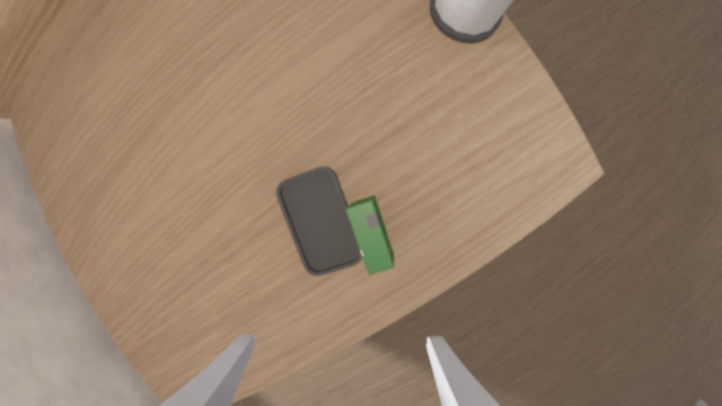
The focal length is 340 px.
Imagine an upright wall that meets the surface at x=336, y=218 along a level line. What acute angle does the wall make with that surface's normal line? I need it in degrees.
0°
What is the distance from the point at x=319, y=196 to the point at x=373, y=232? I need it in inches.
3.6 in
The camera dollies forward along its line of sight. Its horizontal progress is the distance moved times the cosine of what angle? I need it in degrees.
80°
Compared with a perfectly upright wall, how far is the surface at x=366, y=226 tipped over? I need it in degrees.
90°
